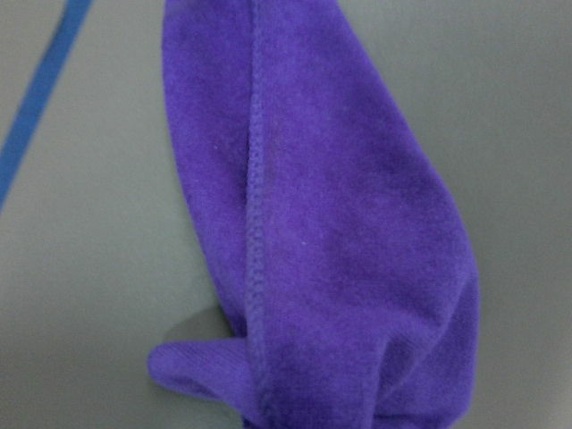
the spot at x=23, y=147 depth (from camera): 17 centimetres
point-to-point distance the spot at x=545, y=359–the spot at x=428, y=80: 13 centimetres
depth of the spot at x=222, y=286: 17 centimetres
